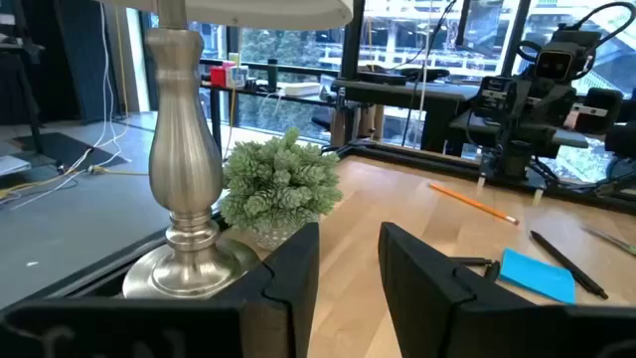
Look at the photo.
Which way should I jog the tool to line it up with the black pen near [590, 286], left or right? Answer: Right, that's it.
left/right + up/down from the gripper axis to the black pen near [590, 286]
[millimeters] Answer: Move 308 millimeters right and 189 millimeters down.
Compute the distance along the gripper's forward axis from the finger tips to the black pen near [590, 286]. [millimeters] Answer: About 216 millimeters along the axis.
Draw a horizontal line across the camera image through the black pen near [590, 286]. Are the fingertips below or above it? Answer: The fingertips appear above the black pen near [590, 286] in the camera image.
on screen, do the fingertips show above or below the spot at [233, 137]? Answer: In the picture, the fingertips are below the spot at [233, 137].
